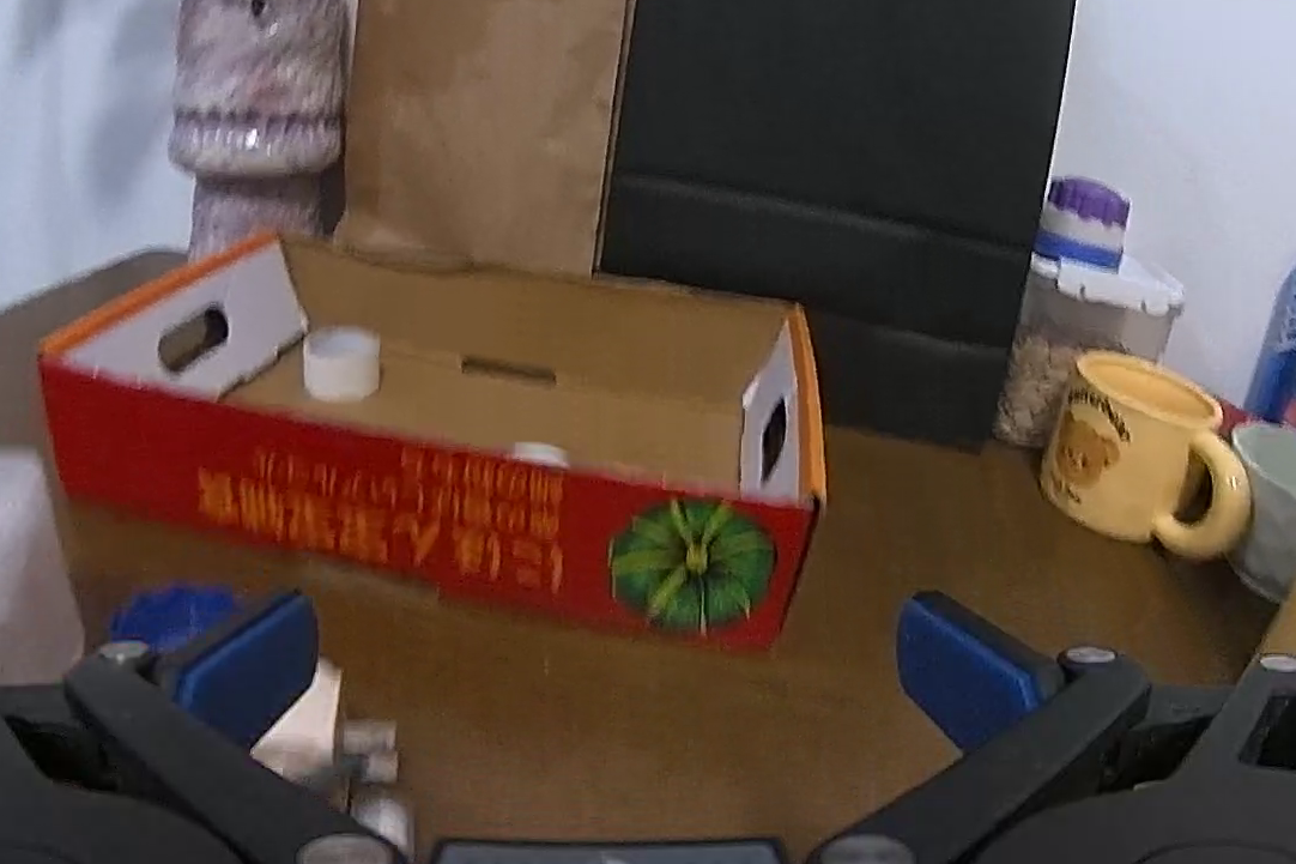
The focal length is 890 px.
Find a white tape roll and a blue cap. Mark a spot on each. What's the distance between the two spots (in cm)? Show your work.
White tape roll: pixel (343, 358), depth ≈ 47.2 cm
Blue cap: pixel (173, 614), depth ≈ 27.0 cm
Difference across the image ≈ 9.2 cm
Depth difference = 47.2 - 27.0 = 20.2 cm
Total distance = √(difference across the image² + depth difference²) = √(9.2² + 20.2²) = 22.2 cm
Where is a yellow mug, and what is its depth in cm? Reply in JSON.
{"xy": [1143, 452], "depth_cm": 41.2}
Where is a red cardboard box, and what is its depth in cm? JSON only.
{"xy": [430, 518], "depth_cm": 32.0}
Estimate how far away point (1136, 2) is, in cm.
49.8
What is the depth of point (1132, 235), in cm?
55.7
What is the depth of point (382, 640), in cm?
30.8
